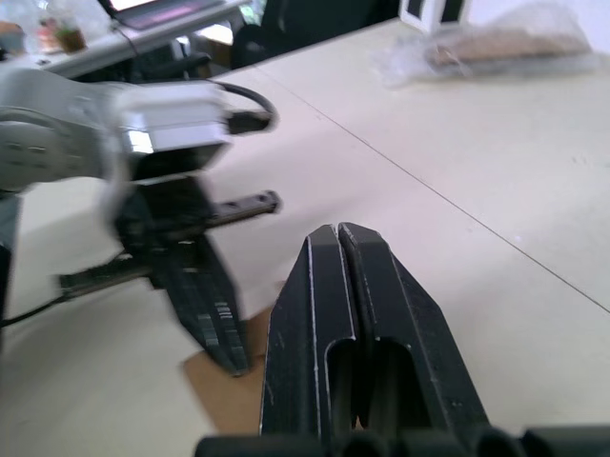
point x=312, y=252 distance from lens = 7.7 centimeters
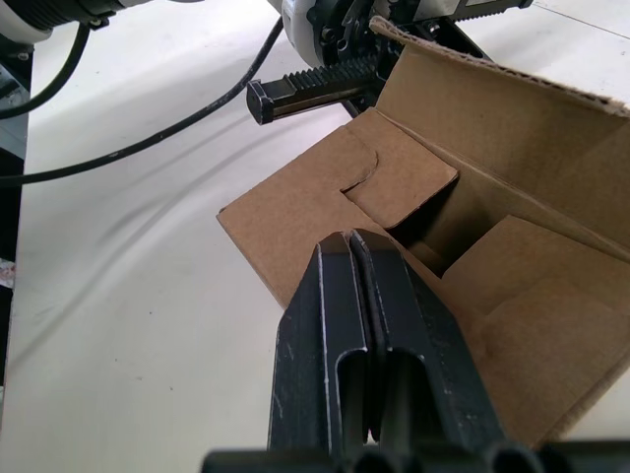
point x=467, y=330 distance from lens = 8.5 centimeters
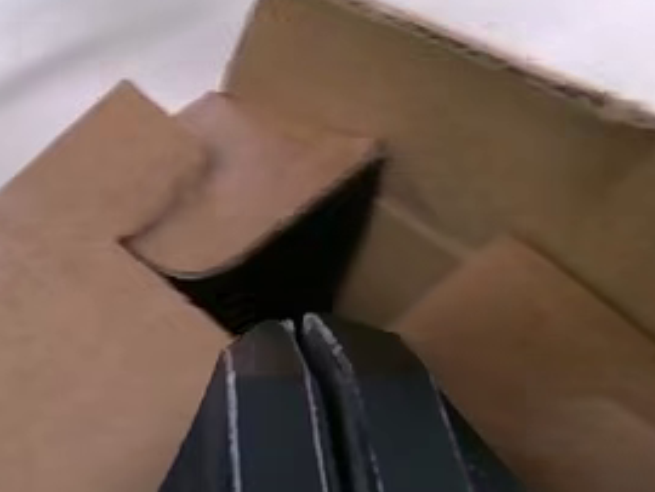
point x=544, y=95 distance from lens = 10.6 centimeters
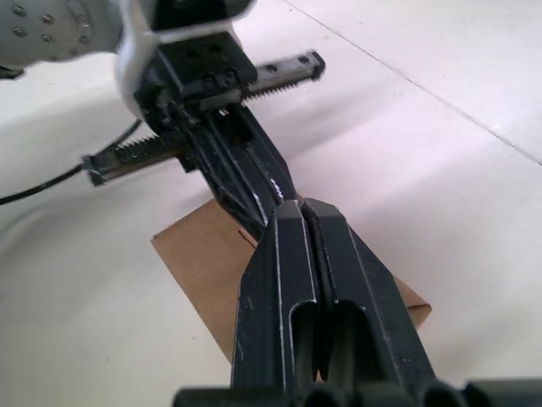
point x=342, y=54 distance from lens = 34.1 centimeters
